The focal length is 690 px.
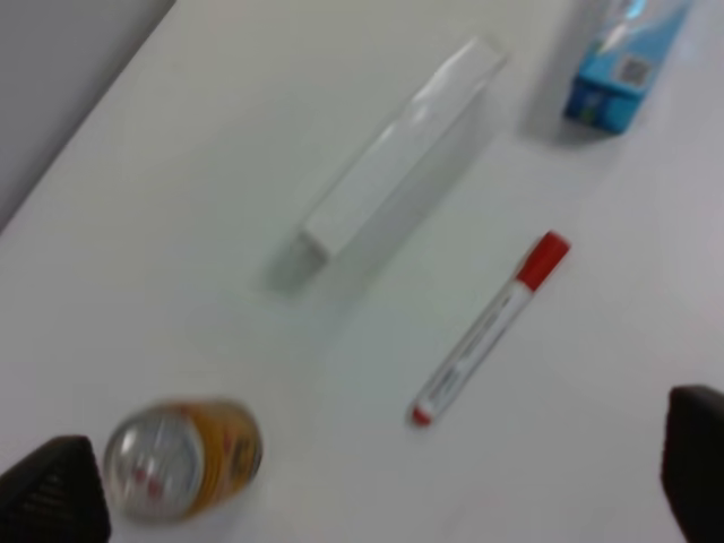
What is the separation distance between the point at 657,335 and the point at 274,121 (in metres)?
0.28

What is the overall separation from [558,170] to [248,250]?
21.0 cm

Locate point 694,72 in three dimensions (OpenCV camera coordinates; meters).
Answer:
(0.205, -0.119, 0.428)

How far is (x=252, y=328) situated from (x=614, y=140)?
0.856 ft

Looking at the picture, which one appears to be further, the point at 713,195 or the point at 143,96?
the point at 143,96

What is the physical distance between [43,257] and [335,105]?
0.24 metres

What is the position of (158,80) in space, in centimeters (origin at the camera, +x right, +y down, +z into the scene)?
(-14.8, -13.6, 50.9)

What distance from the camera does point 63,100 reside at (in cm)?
49.7

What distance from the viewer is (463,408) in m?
0.42

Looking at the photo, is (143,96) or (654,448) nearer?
(654,448)

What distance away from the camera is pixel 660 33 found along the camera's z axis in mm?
387

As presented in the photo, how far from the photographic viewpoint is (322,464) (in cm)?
43.3

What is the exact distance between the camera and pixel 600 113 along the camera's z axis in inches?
16.40

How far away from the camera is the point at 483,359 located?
423mm

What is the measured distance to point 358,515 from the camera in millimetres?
423

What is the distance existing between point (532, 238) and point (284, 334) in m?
0.17

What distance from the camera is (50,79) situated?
475 millimetres

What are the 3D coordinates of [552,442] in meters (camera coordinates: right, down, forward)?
(0.112, 0.104, 0.405)

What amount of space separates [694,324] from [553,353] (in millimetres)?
80

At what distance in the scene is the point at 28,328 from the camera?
48.9 centimetres
